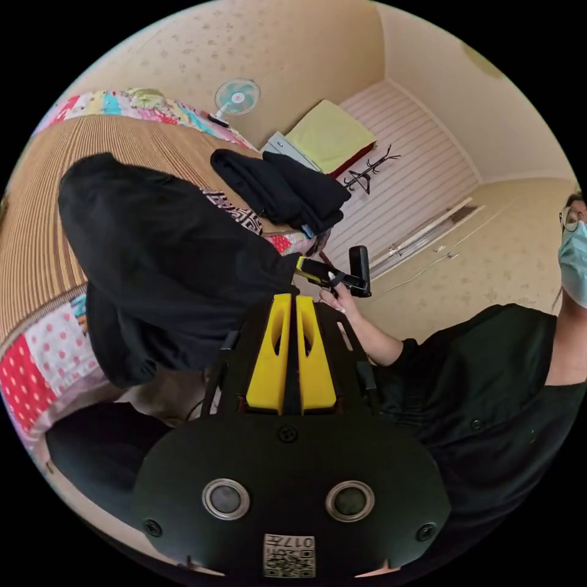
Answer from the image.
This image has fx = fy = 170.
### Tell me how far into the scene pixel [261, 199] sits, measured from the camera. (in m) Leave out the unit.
0.561

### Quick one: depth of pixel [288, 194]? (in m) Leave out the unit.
0.619

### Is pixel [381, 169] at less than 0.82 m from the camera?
no

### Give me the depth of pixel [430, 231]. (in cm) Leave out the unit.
164.2

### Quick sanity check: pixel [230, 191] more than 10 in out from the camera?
yes

